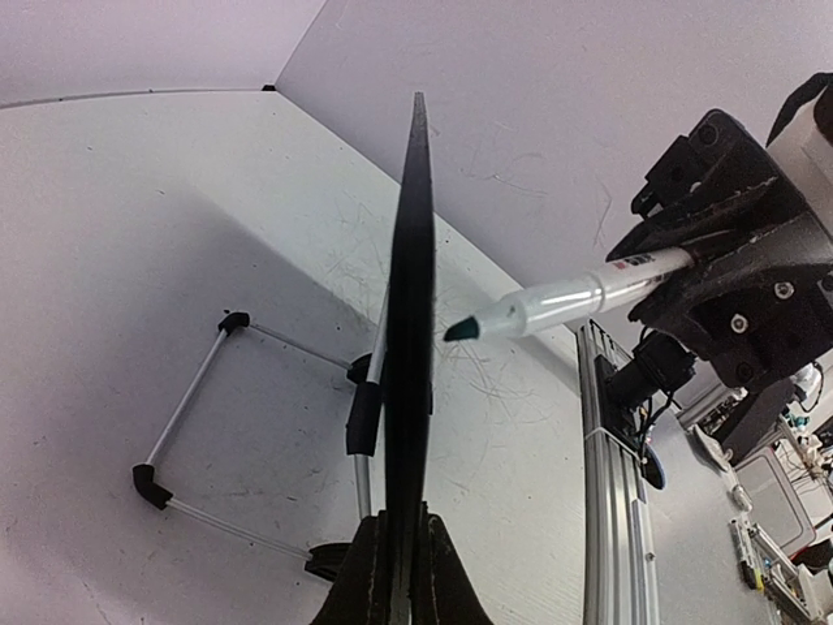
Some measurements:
Still short of the white marker located at x=626, y=280 after the jaws advance 4 centimeters straight ahead?
A: No
B: Yes
A

My fingers vs the white marker located at x=626, y=280: how far apart, left to right?
A: 4.8 centimeters to the right
B: 4.8 centimeters to the left
A

In the end effector's frame, where vertically is the white marker located at x=626, y=280 compared with the gripper's line of pointing?
A: 5.4 centimeters up
B: 5.4 centimeters down
A

